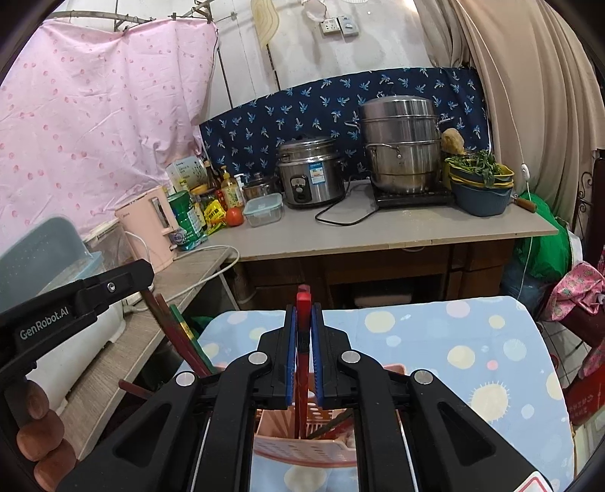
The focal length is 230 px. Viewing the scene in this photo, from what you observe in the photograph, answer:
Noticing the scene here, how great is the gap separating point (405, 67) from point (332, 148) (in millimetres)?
562

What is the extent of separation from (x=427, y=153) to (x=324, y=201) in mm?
419

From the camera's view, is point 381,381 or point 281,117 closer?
point 381,381

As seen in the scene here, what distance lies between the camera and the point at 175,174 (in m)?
0.948

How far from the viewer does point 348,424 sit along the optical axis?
121 mm

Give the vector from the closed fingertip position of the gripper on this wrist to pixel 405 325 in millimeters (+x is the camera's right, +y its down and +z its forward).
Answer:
(175, 86, 238)

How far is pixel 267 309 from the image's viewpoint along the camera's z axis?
92.8 cm

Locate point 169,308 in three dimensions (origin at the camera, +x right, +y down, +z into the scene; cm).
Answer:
(-13.1, 5.2, 19.7)

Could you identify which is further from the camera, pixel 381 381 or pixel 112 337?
pixel 112 337

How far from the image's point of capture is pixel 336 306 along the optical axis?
0.920 metres

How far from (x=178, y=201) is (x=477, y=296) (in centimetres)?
116.5

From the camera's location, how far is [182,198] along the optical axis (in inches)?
28.90

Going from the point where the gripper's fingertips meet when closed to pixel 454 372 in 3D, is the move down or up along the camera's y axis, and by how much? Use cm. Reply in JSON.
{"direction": "down", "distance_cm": 13.4}

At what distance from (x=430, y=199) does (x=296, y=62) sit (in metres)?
0.936

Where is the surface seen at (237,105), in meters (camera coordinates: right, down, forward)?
(-0.364, -0.813, 1.056)

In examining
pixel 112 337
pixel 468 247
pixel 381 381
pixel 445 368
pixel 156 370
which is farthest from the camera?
pixel 468 247

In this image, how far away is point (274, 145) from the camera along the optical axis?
3.487ft

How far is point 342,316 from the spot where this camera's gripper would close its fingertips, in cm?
31.6

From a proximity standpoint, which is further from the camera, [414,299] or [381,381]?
[414,299]

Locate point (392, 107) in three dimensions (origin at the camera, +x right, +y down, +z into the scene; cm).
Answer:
(26.7, -44.4, 57.0)

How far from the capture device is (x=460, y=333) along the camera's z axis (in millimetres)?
310

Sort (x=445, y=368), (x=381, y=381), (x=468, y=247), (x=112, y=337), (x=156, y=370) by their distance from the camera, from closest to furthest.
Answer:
(x=381, y=381), (x=445, y=368), (x=112, y=337), (x=156, y=370), (x=468, y=247)

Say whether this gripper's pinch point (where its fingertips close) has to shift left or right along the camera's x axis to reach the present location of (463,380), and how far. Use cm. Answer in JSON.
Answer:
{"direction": "right", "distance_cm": 22.5}

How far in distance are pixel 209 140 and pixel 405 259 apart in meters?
1.123

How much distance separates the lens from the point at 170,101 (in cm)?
78.3

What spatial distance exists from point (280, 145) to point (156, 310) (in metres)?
0.808

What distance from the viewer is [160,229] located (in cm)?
64.2
